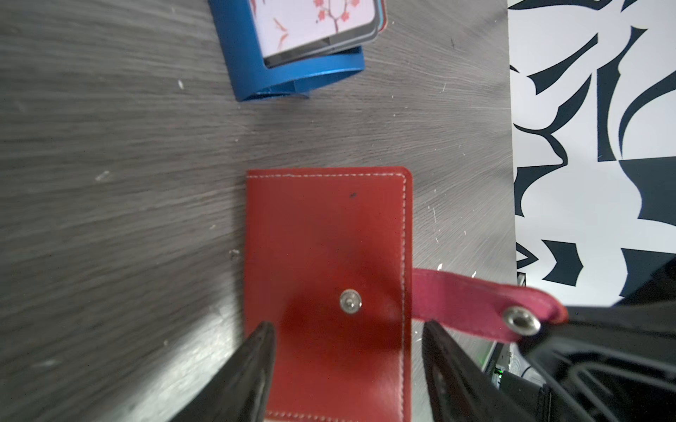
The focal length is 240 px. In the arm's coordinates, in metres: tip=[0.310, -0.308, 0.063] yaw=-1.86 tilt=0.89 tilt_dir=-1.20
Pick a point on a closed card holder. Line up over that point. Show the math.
Closed card holder: at (326, 226)
Where the gripper would land: (338, 338)
Error right in the image ≈ -0.001 m
Error up in the image ≈ 0.042 m
Image right, in the arm's axes = (cos(yaw), sin(yaw)) = (cos(-1.86), sin(-1.86)) = (-0.285, -0.958)
Image up, in the arm's axes = (-sin(yaw), cos(yaw)) = (0.958, -0.285)
Move = error right * image right + error up * image up = -0.001 * (-0.285, -0.958) + 0.042 * (0.958, -0.285) = (0.041, -0.011) m
Target = tip + move = (0.310, -0.308) + (0.041, -0.011) = (0.351, -0.319) m
Distance to move = sqrt(0.041^2 + (-0.011)^2) = 0.042 m
Lined up before the move (within 0.02 m)? 0.042 >= 0.02, so no
